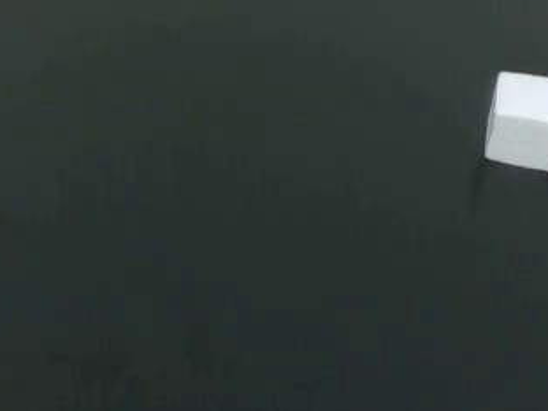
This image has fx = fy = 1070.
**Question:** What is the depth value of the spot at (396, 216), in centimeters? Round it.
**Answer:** 46 cm.

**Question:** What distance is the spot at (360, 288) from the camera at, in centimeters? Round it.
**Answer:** 42 cm.

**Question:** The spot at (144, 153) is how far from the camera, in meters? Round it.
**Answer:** 0.48 m.

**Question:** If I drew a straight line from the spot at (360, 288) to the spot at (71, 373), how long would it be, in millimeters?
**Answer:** 117 mm.

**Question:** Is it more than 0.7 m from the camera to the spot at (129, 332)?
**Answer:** No.

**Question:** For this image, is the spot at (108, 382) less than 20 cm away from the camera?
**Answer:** No.

